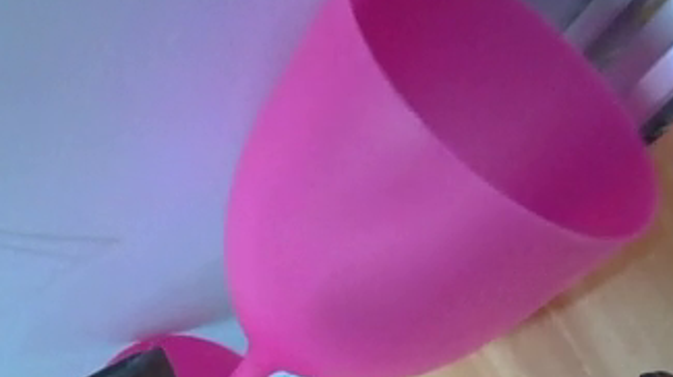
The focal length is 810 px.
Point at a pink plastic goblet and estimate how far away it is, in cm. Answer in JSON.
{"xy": [431, 175], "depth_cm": 14.2}
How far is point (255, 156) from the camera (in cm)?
17.6
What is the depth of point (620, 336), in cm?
20.0
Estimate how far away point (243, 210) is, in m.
0.179
